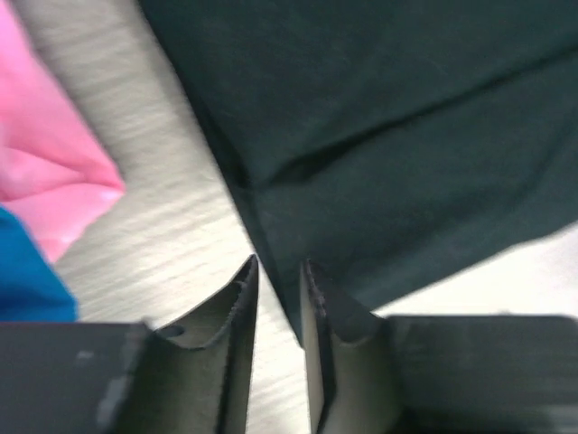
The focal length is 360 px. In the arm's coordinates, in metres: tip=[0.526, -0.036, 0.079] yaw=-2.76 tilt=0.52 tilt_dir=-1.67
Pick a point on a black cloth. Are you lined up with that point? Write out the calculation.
Black cloth: pixel (392, 140)
Going straight down, the gripper lands at: (256, 210)
Offset right in the image ≈ 0.080 m
Offset up in the image ≈ 0.036 m
Image right, in the arm's axes = (cos(yaw), sin(yaw)) = (cos(-2.76), sin(-2.76)) = (-0.928, -0.372)
Image up, in the arm's axes = (-sin(yaw), cos(yaw)) = (0.372, -0.928)
Move = offset right × image right + offset up × image up = 0.080 × (-0.928, -0.372) + 0.036 × (0.372, -0.928) = (-0.061, -0.063) m
New position = tip + move = (0.526, -0.036) + (-0.061, -0.063) = (0.465, -0.099) m
Distance to move = √((-0.061)² + (-0.063)²) = 0.088 m
Lined up (within 0.02 m)? 0.088 ≥ 0.02, so no
